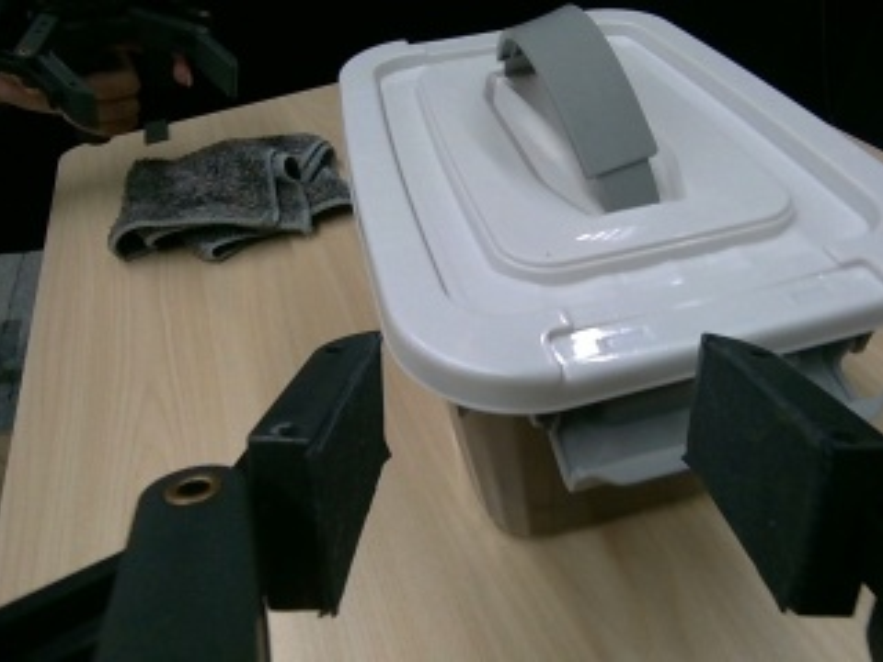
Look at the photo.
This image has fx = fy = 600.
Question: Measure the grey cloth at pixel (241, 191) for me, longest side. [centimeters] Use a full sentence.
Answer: The object referred to as the grey cloth at pixel (241, 191) is roughly 15.5 centimeters long.

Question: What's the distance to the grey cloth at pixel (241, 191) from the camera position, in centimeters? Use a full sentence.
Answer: The grey cloth at pixel (241, 191) sits 42.1 centimeters from the camera.

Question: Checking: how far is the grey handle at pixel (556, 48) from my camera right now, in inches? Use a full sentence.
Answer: The estimated depth of the grey handle at pixel (556, 48) from the camera is 7.8 inches.

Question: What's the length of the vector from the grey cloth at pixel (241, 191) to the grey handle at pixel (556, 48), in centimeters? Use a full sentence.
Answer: The grey cloth at pixel (241, 191) and the grey handle at pixel (556, 48) sit about 29.5 centimeters from each other.

